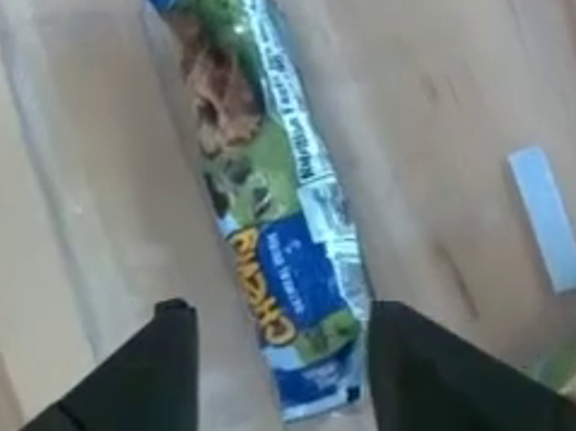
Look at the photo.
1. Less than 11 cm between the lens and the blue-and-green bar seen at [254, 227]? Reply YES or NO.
NO.
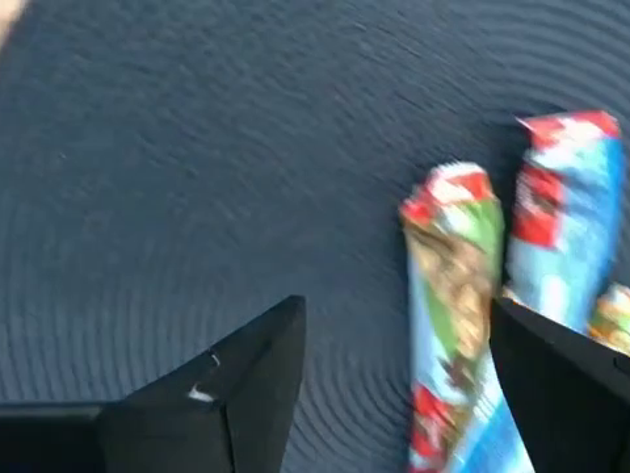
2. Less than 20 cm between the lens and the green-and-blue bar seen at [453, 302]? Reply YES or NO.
YES.
